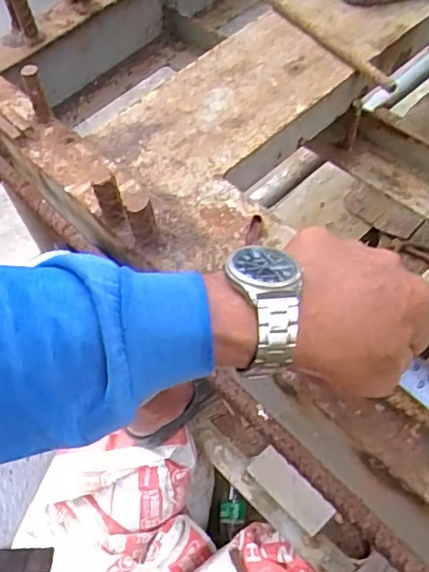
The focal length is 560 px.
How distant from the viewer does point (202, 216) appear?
47.2cm

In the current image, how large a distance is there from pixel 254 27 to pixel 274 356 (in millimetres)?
461

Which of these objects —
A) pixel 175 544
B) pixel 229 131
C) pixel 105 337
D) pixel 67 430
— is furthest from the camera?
pixel 175 544

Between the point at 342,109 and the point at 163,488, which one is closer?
the point at 342,109

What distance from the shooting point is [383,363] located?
0.288 metres

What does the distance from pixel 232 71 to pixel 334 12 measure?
0.427ft

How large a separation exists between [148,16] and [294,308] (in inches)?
24.75

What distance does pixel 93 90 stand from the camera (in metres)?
0.747

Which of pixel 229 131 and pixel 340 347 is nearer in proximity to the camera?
pixel 340 347

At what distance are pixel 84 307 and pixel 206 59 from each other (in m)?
0.422

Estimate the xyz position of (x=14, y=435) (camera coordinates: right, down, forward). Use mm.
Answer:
(-97, 73, 266)

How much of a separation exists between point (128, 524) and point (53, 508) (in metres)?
0.153

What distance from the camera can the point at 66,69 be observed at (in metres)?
0.704

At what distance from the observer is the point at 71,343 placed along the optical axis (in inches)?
9.72

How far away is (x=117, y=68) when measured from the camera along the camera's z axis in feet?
2.512

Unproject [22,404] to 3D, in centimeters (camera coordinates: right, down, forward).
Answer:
(-8.7, 5.4, 25.0)

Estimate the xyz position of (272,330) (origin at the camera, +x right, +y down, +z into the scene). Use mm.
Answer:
(26, 20, 258)

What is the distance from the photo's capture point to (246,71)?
0.575 meters

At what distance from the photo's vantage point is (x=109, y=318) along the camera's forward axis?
0.246 m

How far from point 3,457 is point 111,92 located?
58.4 centimetres

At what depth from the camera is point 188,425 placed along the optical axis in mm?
968

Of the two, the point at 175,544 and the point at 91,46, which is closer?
the point at 91,46

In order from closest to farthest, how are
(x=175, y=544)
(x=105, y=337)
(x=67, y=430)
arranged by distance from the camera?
(x=105, y=337), (x=67, y=430), (x=175, y=544)
